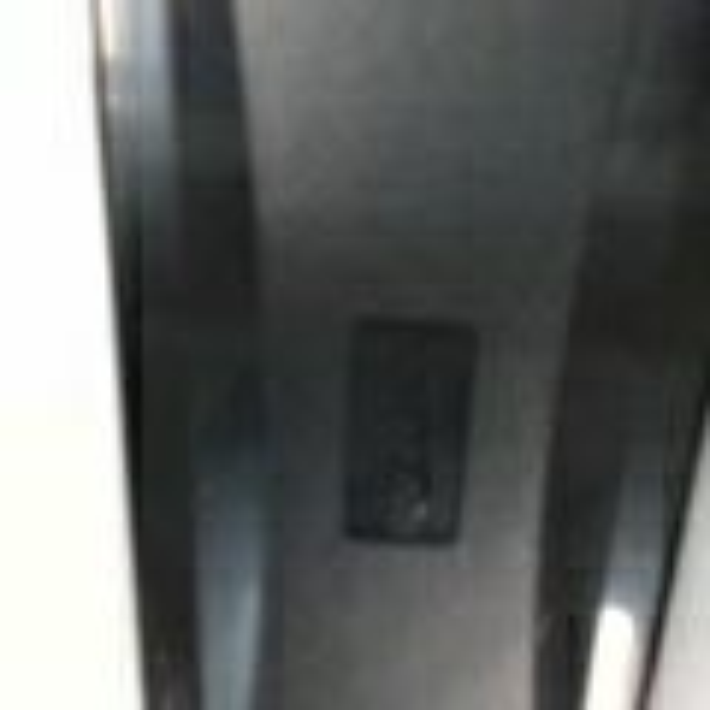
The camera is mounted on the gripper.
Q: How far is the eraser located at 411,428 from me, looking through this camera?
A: About 7.2 cm from the camera.
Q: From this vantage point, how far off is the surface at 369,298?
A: Estimated at 6.7 cm.
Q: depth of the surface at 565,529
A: 7.5 cm.
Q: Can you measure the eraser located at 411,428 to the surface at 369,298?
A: They're about 1.2 cm apart.
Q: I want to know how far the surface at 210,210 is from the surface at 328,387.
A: About 1.6 cm apart.
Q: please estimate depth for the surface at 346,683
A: The camera is 8.3 cm from the surface at 346,683.
